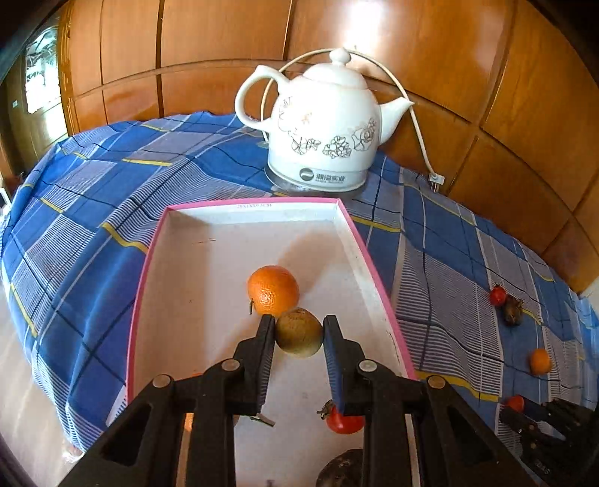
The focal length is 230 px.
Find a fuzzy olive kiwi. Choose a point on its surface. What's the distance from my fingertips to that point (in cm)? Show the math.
Where the fingertips would meet: at (296, 321), depth ≈ 13.1 cm
Fuzzy olive kiwi: at (299, 333), depth ≈ 11.1 cm
Forward = object depth - fingertip depth = 11.1 - 13.1 = -2.0 cm
Right of the fingertips ≈ 0.1 cm
Down from the fingertips ≈ 0.1 cm
Straight-line distance = sqrt(forward^2 + right^2 + down^2) = sqrt((-2.0)^2 + 0.1^2 + 0.1^2) = 2.0 cm
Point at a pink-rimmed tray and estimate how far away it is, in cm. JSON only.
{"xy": [374, 278], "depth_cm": 18.2}
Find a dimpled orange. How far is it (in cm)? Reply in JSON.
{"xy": [273, 290], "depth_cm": 15.5}
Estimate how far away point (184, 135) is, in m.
0.396
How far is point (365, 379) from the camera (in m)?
0.073
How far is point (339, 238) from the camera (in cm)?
23.8
